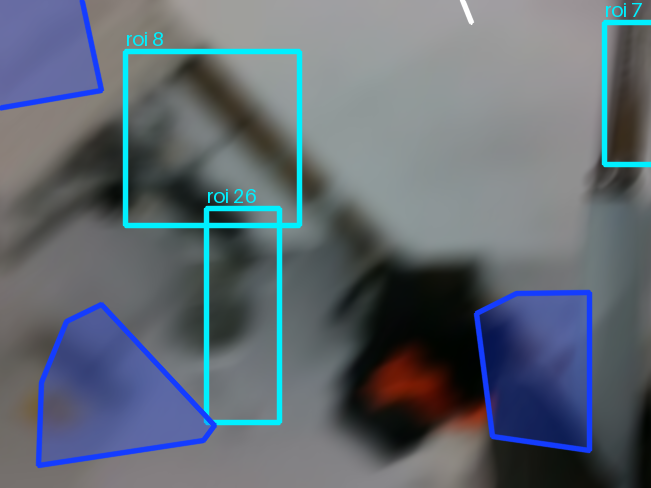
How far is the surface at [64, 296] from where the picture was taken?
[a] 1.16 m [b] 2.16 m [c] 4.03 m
[b] 2.16 m

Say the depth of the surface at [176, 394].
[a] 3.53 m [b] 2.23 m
[b] 2.23 m

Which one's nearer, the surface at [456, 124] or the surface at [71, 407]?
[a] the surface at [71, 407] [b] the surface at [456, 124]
[b] the surface at [456, 124]

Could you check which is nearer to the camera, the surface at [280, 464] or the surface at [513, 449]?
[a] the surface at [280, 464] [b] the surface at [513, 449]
[b] the surface at [513, 449]

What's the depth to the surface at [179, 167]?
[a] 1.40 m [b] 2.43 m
[a] 1.40 m

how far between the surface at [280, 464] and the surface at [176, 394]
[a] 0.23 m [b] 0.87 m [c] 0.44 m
[c] 0.44 m

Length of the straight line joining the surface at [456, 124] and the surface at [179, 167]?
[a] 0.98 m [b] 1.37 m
[a] 0.98 m

